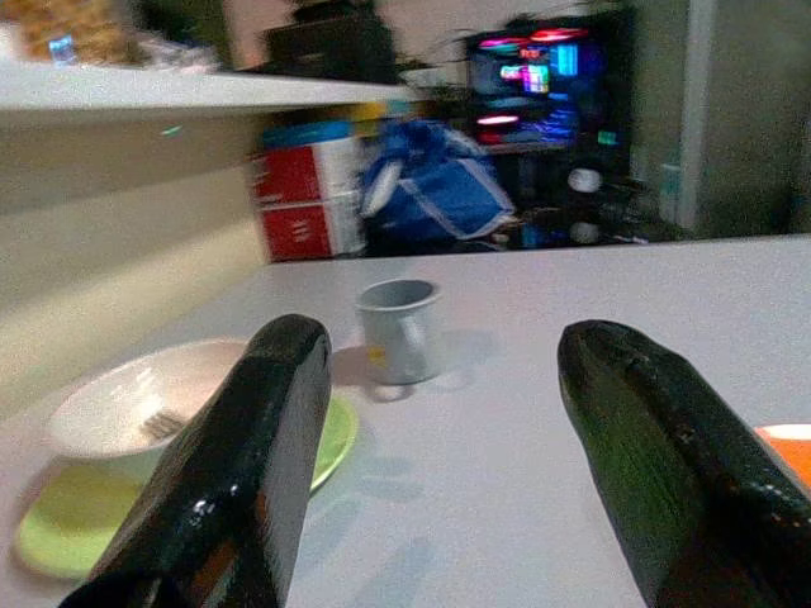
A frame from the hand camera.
Is the breadth of the mug smaller than 10cm?
Yes

Estimate the distance between the camera and the bowl. (in cm) Roughly is fine.
Around 40cm

What's the distance to the mug from the camera position, in cm? Roughly is fine.
Around 43cm

Between the mug and the bowl, how far is it, in cm? Roughly is fine.
Around 21cm

